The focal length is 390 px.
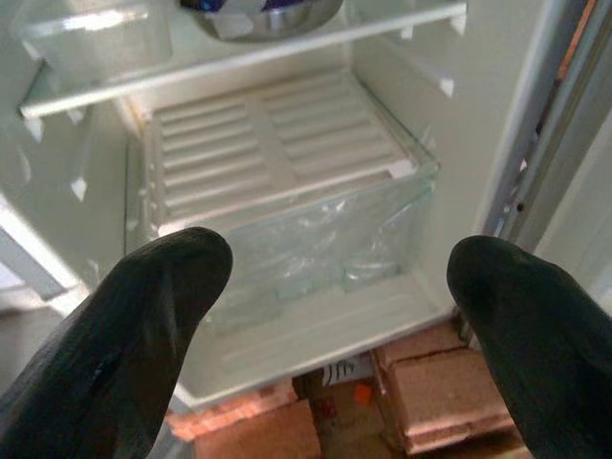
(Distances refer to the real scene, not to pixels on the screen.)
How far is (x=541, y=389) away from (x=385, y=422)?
78.3 centimetres

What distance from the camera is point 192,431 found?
27.09 inches

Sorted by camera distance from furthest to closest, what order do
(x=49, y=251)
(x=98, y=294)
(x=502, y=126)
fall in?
1. (x=502, y=126)
2. (x=49, y=251)
3. (x=98, y=294)

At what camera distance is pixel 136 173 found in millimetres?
519

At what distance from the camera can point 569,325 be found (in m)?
0.06

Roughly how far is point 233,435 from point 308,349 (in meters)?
0.26

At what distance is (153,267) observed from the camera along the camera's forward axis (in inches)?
2.85

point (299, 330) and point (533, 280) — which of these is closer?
point (533, 280)

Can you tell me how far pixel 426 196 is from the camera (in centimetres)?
53.9

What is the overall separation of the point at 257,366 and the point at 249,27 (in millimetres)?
470

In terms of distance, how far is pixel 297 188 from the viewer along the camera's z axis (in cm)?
45.7

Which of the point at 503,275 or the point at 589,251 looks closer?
the point at 503,275

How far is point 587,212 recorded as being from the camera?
1.065ft

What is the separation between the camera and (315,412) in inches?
31.35

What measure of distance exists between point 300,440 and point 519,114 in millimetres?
630

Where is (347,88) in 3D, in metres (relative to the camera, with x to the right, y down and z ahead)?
(0.060, -0.214, 0.594)

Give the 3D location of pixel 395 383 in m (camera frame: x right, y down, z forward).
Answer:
(0.142, 0.252, 0.637)
